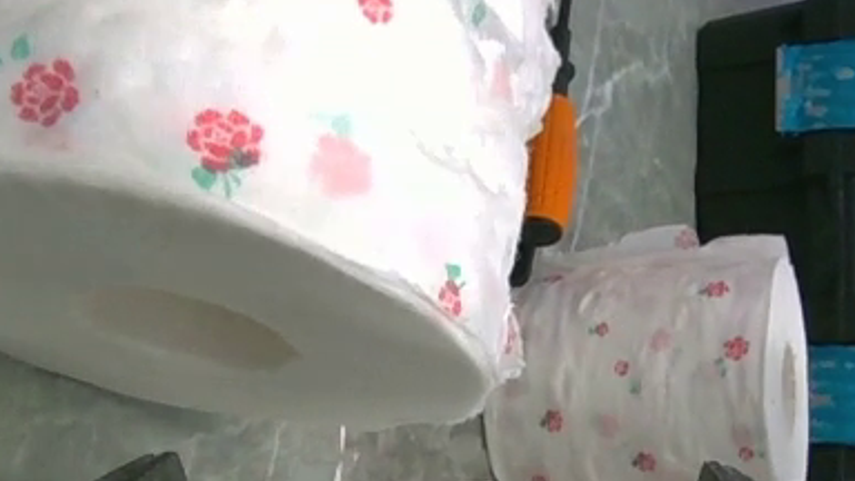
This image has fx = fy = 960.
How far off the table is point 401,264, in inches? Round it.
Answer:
4 inches
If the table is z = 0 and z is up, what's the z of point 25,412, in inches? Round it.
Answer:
0 inches
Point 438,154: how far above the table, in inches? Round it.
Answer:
4 inches
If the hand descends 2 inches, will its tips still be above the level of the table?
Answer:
yes
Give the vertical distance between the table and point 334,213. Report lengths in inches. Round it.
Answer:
4 inches
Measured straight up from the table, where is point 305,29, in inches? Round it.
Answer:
4 inches
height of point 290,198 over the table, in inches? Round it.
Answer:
4 inches
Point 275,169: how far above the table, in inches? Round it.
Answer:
4 inches
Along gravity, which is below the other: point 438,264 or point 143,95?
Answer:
point 143,95
